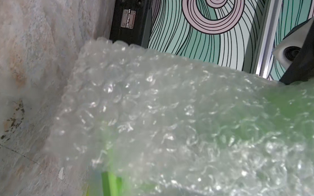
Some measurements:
From the camera's viewpoint, the closer of pixel [208, 57] and pixel [308, 175] is pixel [308, 175].
Pixel [311, 194] lies at a distance from pixel [308, 175] of about 8mm.
A string stretched from pixel [63, 178] to pixel [247, 69] would measure 570mm.
The vector from pixel [79, 7] to pixel [31, 167] has a length of 174mm.
In this image, the depth of pixel [79, 7] is roughly 211mm.
From where the picture was taken, pixel [311, 194] is about 101mm away.
The z-distance from the camera to pixel [247, 69] is 626mm.
Relative to the camera, pixel [63, 178] sits at a depth of 265mm.
